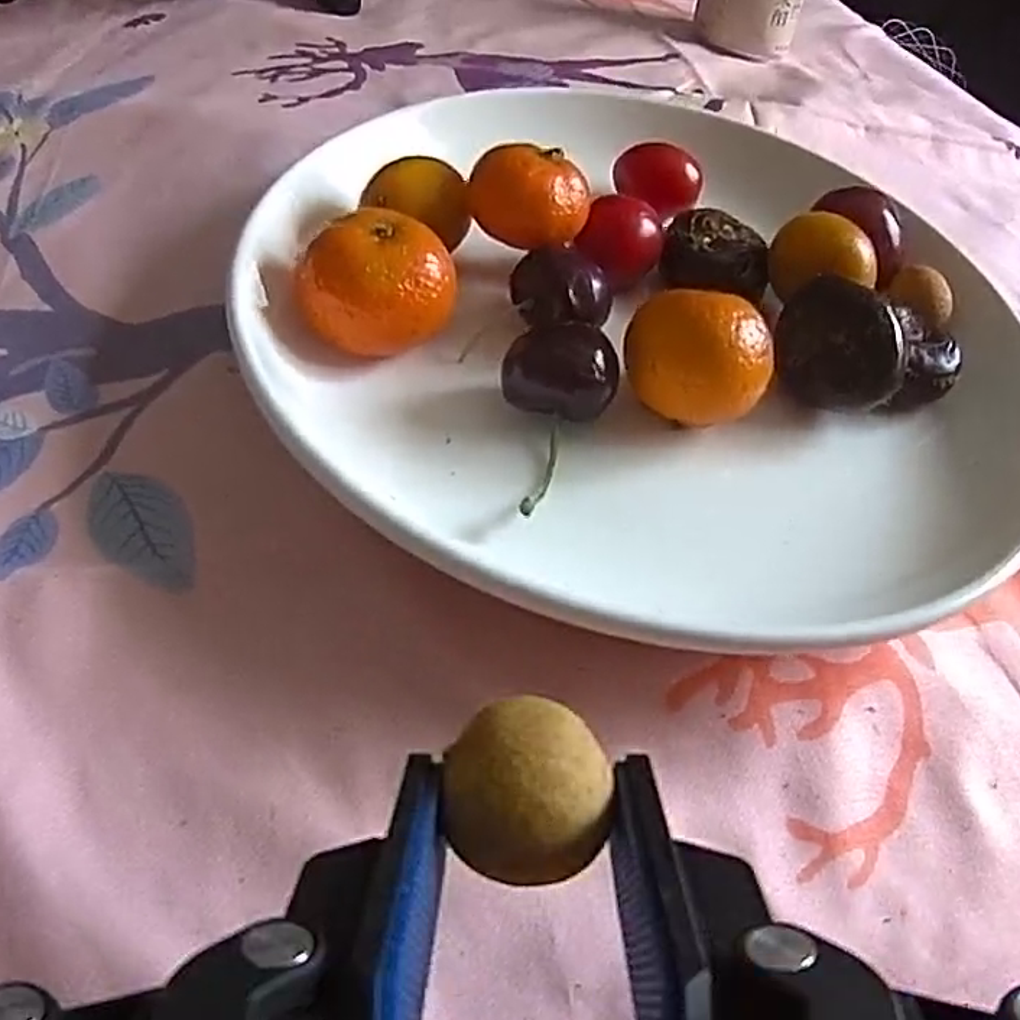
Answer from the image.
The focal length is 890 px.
From this photo, how wide is the tangerine seen at (374, 278)?
4.4 cm
The tangerine seen at (374, 278) and the small tan fruit seen at (526, 773): which of them is farther from the lens?
the tangerine
Depth to the white plate seen at (776, 532), please.
22.8 cm
From this photo, how wide is the small tan fruit seen at (526, 773)?
2.2 cm
